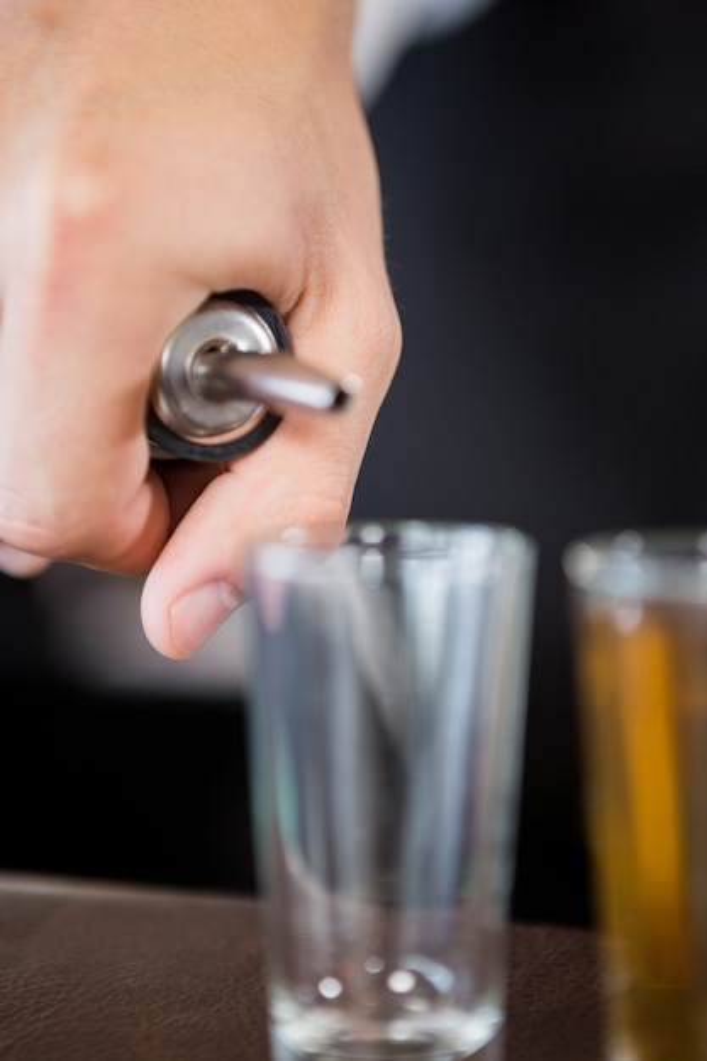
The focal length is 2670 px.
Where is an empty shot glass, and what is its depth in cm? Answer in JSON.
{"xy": [387, 785], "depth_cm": 37.8}
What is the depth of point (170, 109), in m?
0.471
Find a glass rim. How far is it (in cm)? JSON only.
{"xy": [397, 531], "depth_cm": 40.6}
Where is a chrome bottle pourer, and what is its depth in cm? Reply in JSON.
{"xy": [231, 382], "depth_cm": 44.8}
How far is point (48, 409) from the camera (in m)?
0.459
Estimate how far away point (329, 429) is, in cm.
49.5
